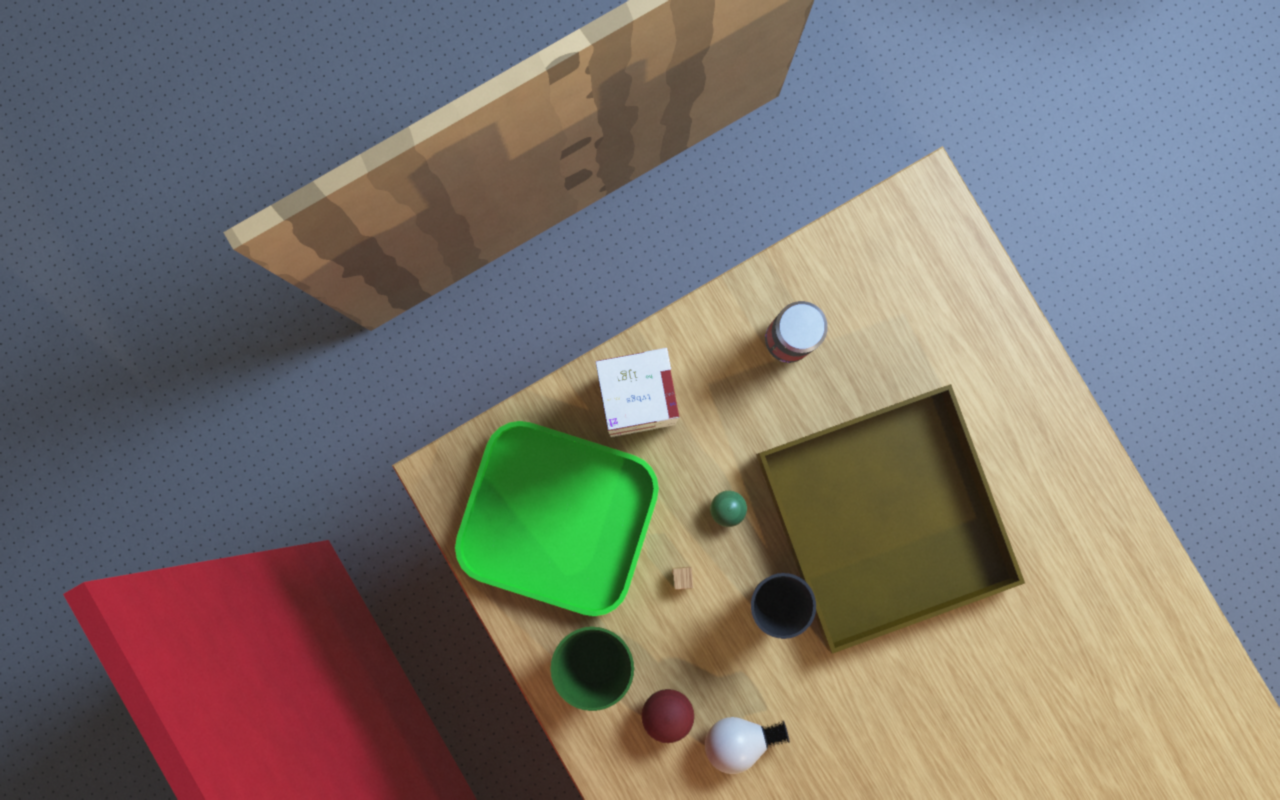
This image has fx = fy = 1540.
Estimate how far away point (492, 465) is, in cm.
168.1
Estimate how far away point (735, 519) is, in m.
1.646
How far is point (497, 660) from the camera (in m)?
2.323
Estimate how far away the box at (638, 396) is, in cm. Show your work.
True size ≈ 7.5 cm
Opposite edges: (631, 354), (644, 430)
Apparent size = sqrt((644 - 631)^2 + (430 - 354)^2) = 77 px
Depth = focal length * true size / apparent size = 1540 * 7.5 / 77 = 150.0 cm
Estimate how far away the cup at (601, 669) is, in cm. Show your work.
True size ≈ 8.8 cm
Opposite edges: (550, 669), (633, 669)
Apparent size = 633 - 550 = 83 px
Depth = focal length * true size / apparent size = 1540 * 8.8 / 83 = 163.3 cm
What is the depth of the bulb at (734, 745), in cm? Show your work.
True size ≈ 8.1 cm
Opposite edges: (705, 745), (778, 745)
Apparent size = 778 - 705 = 73 px
Depth = focal length * true size / apparent size = 1540 * 8.1 / 73 = 170.9 cm
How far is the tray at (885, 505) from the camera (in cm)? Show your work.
True size ≈ 23.0 cm
Opposite edges: (854, 419), (926, 618)
Apparent size = sqrt((926 - 854)^2 + (618 - 419)^2) = 212 px
Depth = focal length * true size / apparent size = 1540 * 23.0 / 212 = 167.1 cm
